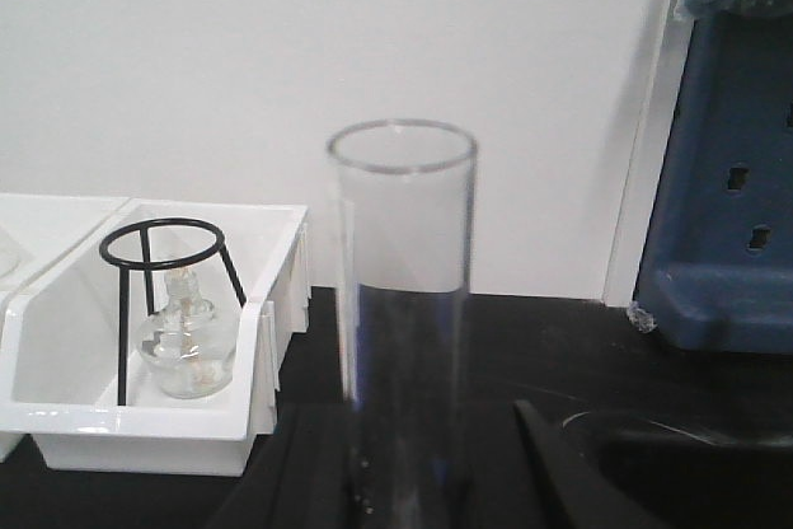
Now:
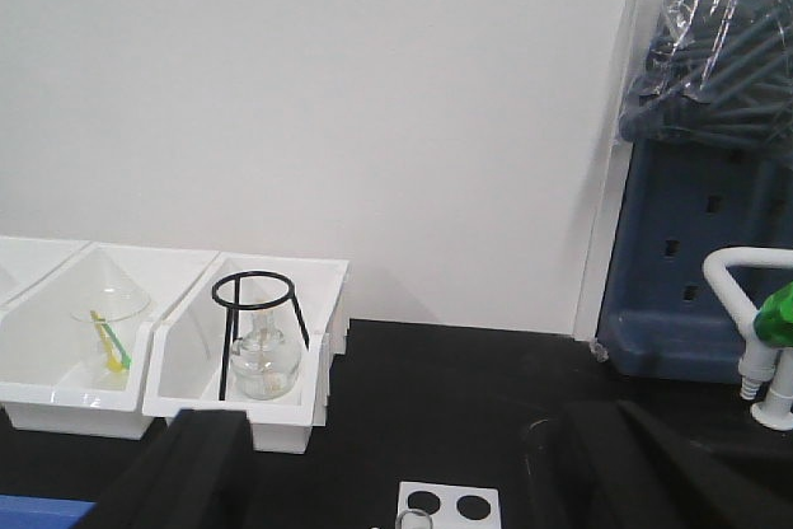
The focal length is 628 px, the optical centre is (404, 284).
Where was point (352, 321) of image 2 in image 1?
[315, 288]
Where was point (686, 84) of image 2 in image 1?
out of view
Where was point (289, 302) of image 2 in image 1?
[216, 257]
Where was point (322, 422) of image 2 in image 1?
[267, 429]
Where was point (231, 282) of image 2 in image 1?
[135, 234]
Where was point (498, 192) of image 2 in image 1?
[506, 110]
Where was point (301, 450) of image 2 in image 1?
[238, 472]
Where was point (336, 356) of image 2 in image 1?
[293, 335]
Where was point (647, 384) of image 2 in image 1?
[710, 360]
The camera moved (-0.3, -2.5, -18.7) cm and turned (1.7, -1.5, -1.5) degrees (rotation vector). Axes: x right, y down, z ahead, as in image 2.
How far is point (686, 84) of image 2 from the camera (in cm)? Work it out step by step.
Match in image 1: out of view, so can't triangulate
Estimated depth: about 59.2 cm
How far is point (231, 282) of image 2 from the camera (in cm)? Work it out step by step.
Match in image 1: (135, 234)
Lens distortion: small
With the camera's turn undone = (135, 234) rotated by (-1.7, 1.5, 1.5) degrees = (156, 246)
Disparity in x = 156 - 231 = -75 px
Pixels from centre = 156 - 404 = -248 px
Depth = (focal length * move right - pixels from centre * move ahead) / disparity = (628 * (-0.3) - (-248) * (-18.7)) / (-75) = (-188.4 - 4637.6) / (-75) = -4826 / (-75) = 64.3 cm
